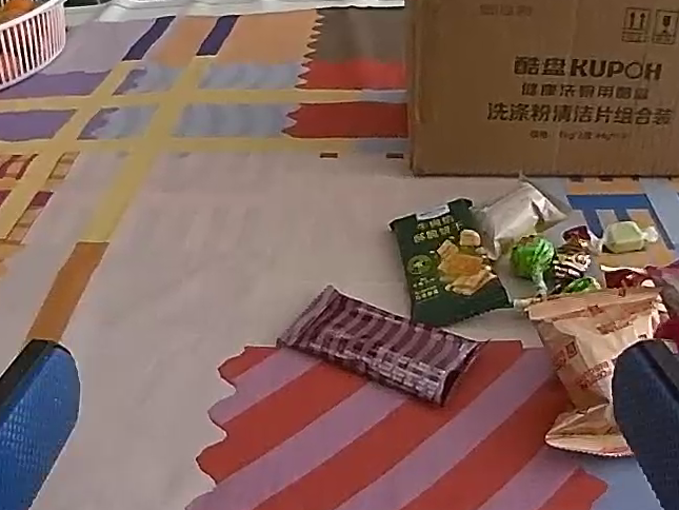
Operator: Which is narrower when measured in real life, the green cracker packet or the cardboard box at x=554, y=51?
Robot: the green cracker packet
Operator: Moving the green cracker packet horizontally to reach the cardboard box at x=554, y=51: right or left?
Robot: right
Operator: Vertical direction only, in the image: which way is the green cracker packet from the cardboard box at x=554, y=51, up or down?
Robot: down
